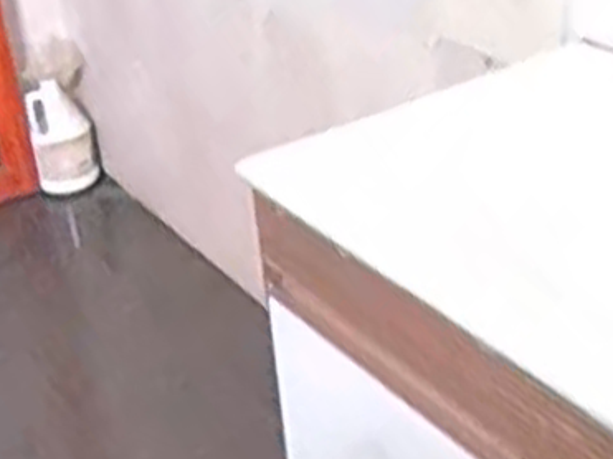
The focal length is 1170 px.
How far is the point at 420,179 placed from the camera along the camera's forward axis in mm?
1123

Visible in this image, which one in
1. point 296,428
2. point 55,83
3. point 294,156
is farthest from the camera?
point 55,83

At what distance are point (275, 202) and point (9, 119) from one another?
56.27 inches

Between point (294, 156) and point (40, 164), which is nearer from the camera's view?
point (294, 156)

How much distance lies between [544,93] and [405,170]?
0.515 ft

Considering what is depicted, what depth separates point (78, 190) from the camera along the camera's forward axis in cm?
255.1

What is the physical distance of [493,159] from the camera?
1.129m

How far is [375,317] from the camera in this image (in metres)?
1.123

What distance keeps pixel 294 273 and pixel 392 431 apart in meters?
0.205

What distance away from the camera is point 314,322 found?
1.157 m

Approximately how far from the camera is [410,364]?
1122 millimetres

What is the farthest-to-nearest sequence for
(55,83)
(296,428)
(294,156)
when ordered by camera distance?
(55,83) > (296,428) > (294,156)

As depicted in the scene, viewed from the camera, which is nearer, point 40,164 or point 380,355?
point 380,355

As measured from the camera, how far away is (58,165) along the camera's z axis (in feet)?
8.126

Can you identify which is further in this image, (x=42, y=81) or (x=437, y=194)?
(x=42, y=81)

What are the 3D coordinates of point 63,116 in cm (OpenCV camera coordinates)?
(-50.9, -23.7, 243.9)

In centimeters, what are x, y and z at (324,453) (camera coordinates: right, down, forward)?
(1.9, 23.2, 120.9)

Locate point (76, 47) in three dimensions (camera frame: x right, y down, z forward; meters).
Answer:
(-0.473, -0.376, 2.398)

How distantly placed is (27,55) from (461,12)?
1.233 meters

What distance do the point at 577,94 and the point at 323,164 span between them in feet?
0.837

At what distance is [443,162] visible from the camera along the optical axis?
44.63 inches

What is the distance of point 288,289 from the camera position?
46.55 inches

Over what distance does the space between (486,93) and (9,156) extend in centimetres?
144.2
